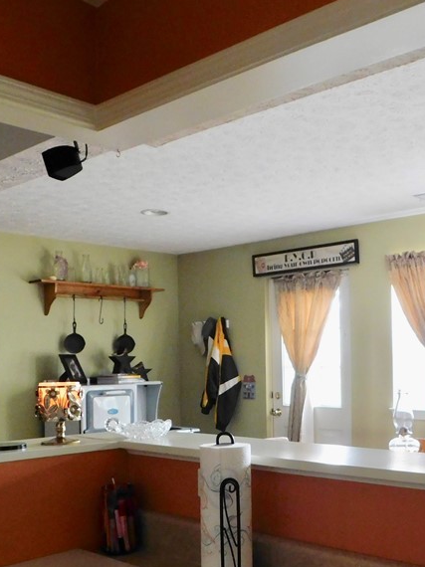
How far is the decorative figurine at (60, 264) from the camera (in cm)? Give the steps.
Opposite edges: (60, 251), (60, 280)
Real span ≈ 24.0 cm
Span in pixels = 280 - 251 = 29 px
Focal length ≈ 680 px
Depth = focal length × real span / span in pixels = 680 × 24.0 / 29 = 562.8 cm
